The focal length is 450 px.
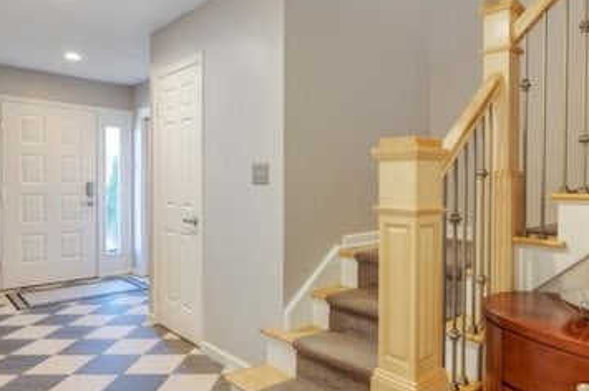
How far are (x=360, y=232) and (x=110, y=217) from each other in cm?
417

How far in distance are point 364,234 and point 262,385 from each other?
3.75 feet

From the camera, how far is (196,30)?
3348 millimetres

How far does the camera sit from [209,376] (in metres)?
2.91

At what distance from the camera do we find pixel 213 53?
10.3ft

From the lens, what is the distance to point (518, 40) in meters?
1.75

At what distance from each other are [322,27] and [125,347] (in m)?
2.66

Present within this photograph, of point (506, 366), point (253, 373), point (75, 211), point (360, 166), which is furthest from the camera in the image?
point (75, 211)

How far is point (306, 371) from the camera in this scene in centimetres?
233

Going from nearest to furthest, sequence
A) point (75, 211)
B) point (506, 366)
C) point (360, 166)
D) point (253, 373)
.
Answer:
point (506, 366)
point (253, 373)
point (360, 166)
point (75, 211)

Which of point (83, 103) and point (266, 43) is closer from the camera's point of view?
point (266, 43)

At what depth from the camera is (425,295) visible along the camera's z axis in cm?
143

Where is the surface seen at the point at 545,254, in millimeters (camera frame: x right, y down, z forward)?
(986, 230, 1677)

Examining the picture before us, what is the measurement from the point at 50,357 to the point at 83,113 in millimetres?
3343

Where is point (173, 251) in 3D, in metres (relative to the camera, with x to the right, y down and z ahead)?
(-0.93, 0.44, 3.69)

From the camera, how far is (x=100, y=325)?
403 cm

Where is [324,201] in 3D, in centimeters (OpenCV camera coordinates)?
(20, 3, 277)

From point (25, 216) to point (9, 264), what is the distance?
539 millimetres

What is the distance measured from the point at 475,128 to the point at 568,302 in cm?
71

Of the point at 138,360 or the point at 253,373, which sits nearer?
the point at 253,373

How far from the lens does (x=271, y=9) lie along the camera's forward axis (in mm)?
2630

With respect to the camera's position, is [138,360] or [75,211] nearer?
[138,360]

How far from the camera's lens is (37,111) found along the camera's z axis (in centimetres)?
545
